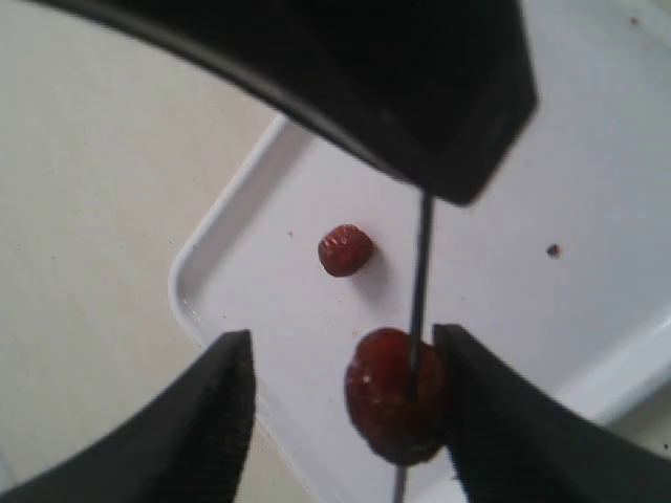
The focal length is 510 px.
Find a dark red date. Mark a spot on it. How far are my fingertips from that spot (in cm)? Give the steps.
Where the fingertips would meet: pixel (340, 365), depth ≈ 12.0 cm
Dark red date: pixel (346, 248), depth ≈ 23.5 cm
Forward = object depth − fingertip depth = 23.5 − 12.0 = 11.5 cm
Right of the fingertips ≈ 0.4 cm
Down from the fingertips ≈ -2.2 cm
Distance = √(forward² + right² + down²) = √(11.5² + 0.4² + (-2.2)²) = 11.7 cm
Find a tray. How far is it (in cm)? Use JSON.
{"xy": [579, 319], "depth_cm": 21.3}
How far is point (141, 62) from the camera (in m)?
0.299
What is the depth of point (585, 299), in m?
0.211
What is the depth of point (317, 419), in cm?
27.1
